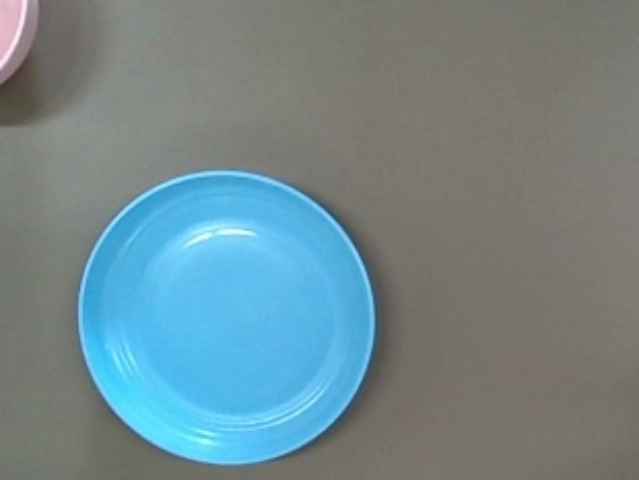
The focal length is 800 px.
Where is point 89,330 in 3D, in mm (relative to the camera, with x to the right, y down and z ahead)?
(-153, 62, 560)

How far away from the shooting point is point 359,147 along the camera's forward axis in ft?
1.80

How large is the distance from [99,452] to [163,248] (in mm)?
153

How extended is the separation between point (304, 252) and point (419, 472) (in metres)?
0.17

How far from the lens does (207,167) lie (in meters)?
0.56

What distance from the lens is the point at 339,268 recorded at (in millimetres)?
543

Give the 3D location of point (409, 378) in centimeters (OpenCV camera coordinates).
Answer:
(6.3, 9.6, 55.0)

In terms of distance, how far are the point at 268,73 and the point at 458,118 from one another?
0.13 m

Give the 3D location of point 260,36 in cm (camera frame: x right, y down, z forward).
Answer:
(-3.8, -13.7, 55.6)

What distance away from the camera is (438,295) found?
545 millimetres

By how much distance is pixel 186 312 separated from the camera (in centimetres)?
56.5

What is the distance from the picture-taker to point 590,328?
1.743 ft

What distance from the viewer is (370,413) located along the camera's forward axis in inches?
21.81

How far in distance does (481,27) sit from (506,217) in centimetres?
12.9

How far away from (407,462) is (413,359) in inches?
2.90

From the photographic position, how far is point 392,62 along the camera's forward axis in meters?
0.55

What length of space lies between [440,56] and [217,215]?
18.5cm

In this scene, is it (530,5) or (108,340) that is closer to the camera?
(530,5)

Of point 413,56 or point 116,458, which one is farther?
point 116,458

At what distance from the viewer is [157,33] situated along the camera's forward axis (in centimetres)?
56.6
